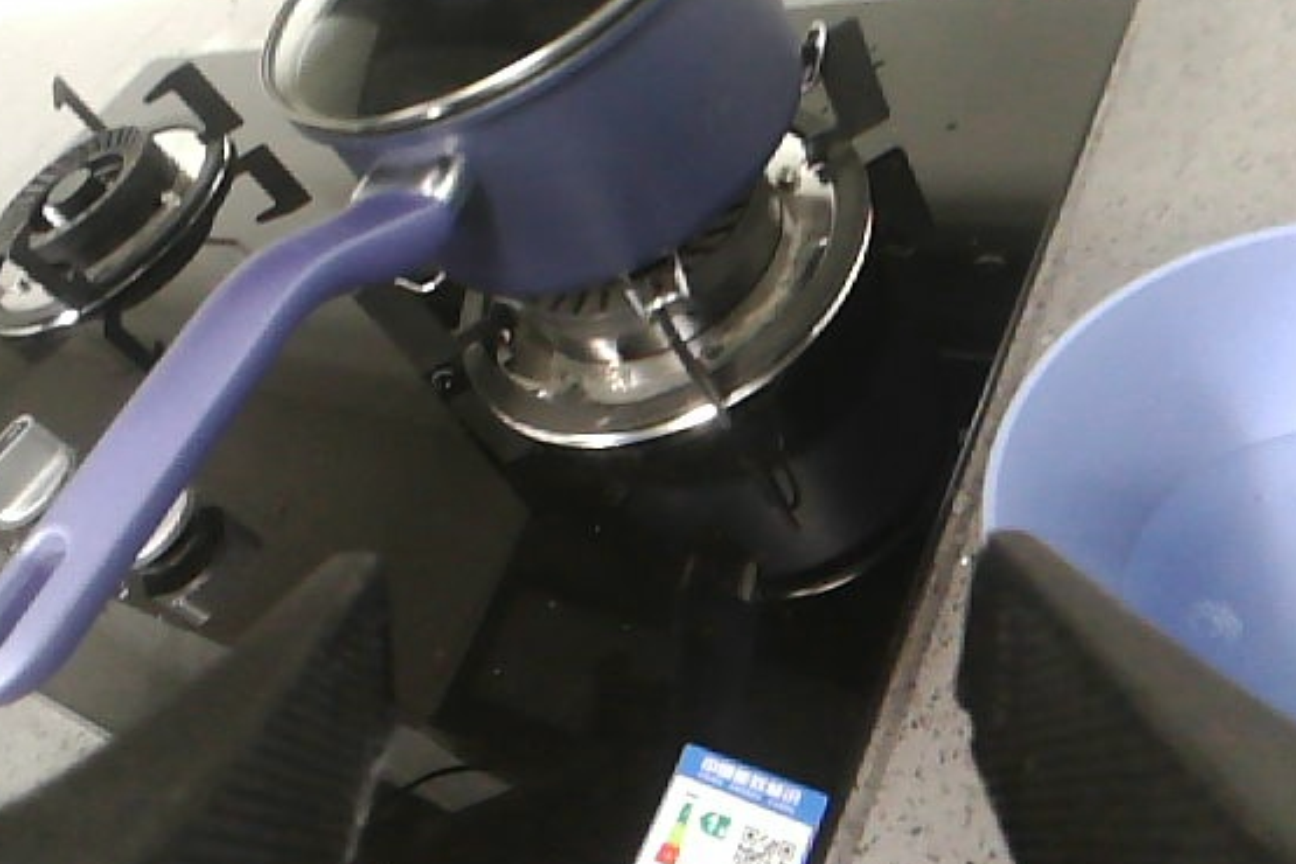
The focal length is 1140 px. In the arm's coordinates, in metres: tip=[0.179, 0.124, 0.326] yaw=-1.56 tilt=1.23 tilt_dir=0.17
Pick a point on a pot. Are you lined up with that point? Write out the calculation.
Pot: at (547, 64)
Where the gripper would land, going straight down: below the image
Error right in the image ≈ -0.053 m
Error up in the image ≈ 0.208 m
Image right, in the arm's axes = (cos(yaw), sin(yaw)) = (cos(-1.56), sin(-1.56)) = (0.011, -1.000)
Image up, in the arm's axes = (-sin(yaw), cos(yaw)) = (1.000, 0.011)
Move = error right × image right + error up × image up = -0.053 × (0.011, -1.000) + 0.208 × (1.000, 0.011) = (0.207, 0.055) m
Target = tip + move = (0.179, 0.124) + (0.207, 0.055) = (0.386, 0.179) m
Length of the move = √(0.207² + 0.055²) = 0.214 m
Lined up (within 0.02 m)? 0.214 ≥ 0.02, so no
